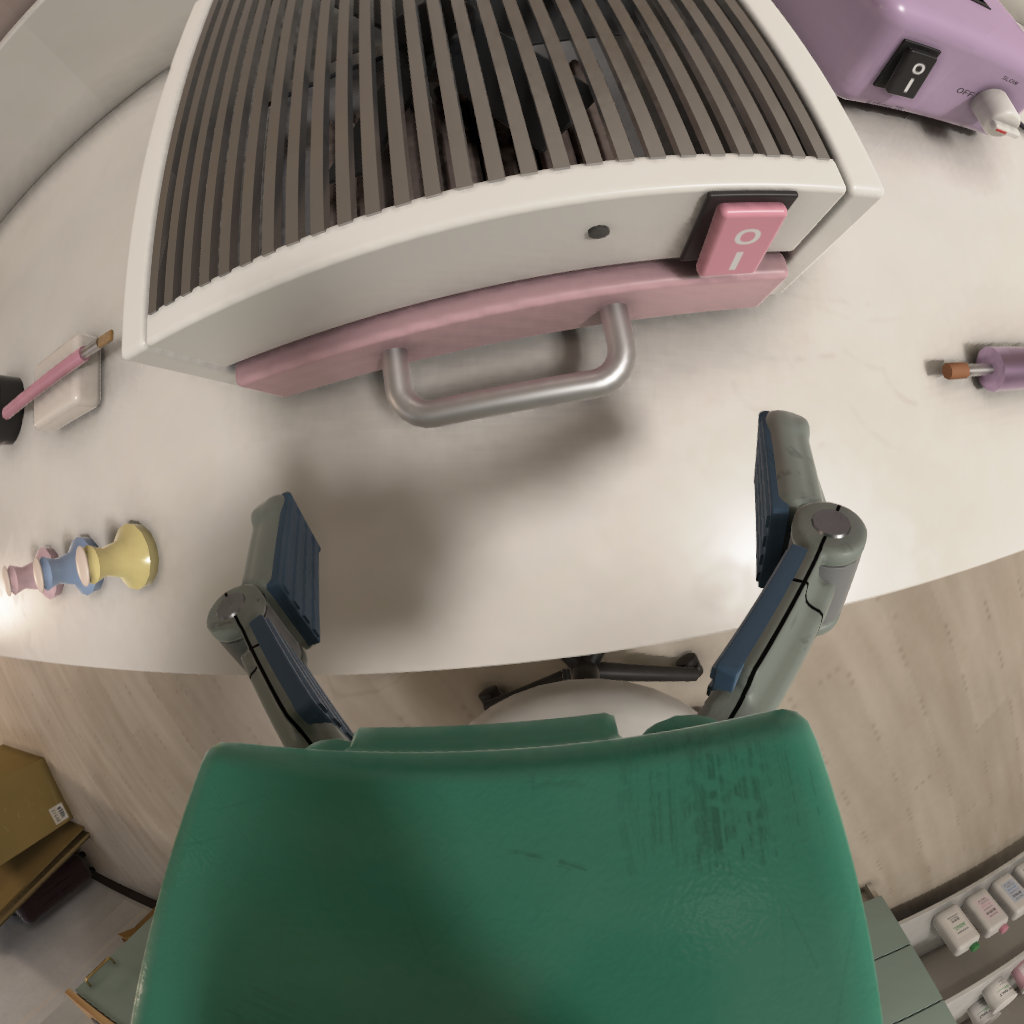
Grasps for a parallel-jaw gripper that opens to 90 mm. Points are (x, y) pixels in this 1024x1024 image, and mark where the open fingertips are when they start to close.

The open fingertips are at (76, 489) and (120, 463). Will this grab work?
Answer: No

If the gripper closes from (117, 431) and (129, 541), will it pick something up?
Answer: No

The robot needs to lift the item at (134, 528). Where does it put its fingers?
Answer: [[123, 601], [129, 520]]

